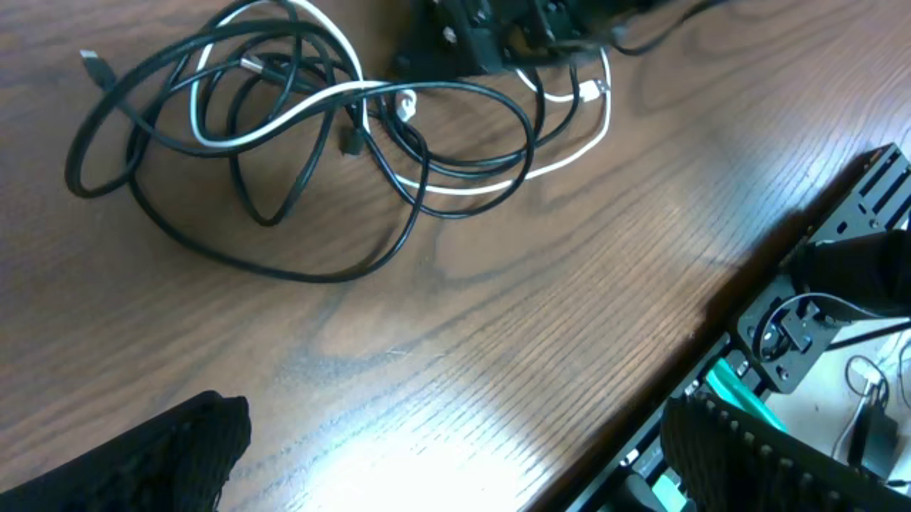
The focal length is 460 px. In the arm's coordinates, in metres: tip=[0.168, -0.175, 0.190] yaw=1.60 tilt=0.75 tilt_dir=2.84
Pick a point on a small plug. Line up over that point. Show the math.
Small plug: pixel (100, 70)
Going straight down, the gripper lands at: (359, 387)
Error right in the image ≈ -0.166 m
Error up in the image ≈ 0.183 m
Image right, in the arm's axes = (cos(yaw), sin(yaw)) = (cos(1.60), sin(1.60)) = (-0.029, 1.000)
Image up, in the arm's axes = (-sin(yaw), cos(yaw)) = (-1.000, -0.029)
Move = error right × image right + error up × image up = -0.166 × (-0.029, 1.000) + 0.183 × (-1.000, -0.029) = (-0.178, -0.171) m
New position = tip + move = (0.168, -0.175) + (-0.178, -0.171) = (-0.010, -0.346) m
Length of the move = √((-0.178)² + (-0.171)²) = 0.247 m
Lined up to begin with (within 0.02 m)? 0.247 ≥ 0.02, so no
